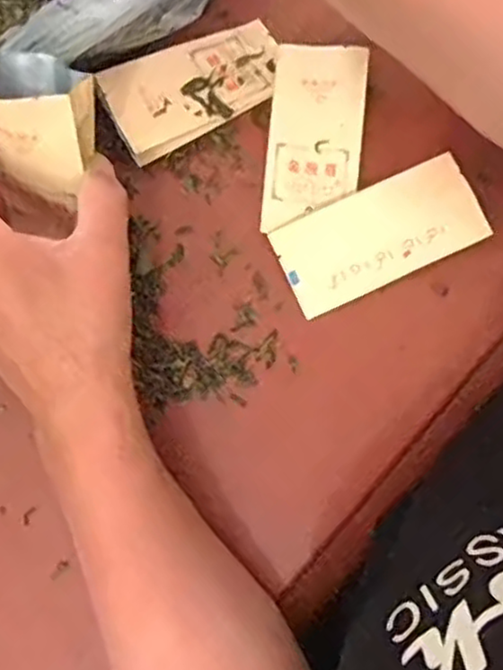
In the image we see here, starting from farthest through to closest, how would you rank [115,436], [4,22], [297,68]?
[297,68], [4,22], [115,436]

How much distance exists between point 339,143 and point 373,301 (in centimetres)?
9.1

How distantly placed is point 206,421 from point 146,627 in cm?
10.9

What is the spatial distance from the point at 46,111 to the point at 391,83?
0.626 ft

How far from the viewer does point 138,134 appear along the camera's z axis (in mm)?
388

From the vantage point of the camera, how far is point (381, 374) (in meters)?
0.381

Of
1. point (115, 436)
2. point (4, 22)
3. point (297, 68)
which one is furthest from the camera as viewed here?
point (297, 68)

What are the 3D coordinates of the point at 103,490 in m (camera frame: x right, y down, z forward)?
(-0.063, 0.066, 0.305)

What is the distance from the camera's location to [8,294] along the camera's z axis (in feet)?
0.981

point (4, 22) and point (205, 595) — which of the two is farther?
point (4, 22)

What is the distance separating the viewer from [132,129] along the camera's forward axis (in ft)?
1.271

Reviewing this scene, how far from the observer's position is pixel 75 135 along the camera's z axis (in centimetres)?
30.9

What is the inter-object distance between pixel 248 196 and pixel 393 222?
8.4 centimetres

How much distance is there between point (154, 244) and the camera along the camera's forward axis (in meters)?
0.392

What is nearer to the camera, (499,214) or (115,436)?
(115,436)

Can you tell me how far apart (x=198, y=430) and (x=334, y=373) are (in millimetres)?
79

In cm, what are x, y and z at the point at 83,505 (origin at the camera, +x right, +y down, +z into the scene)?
(-7.3, 7.3, 30.9)

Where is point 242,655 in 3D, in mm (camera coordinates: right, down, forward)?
(-3, 139, 314)

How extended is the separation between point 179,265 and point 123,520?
0.146 m

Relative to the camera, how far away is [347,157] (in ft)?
1.271

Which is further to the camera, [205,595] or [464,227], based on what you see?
[464,227]

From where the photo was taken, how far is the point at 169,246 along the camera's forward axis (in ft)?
1.286

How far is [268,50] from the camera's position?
40.8 centimetres
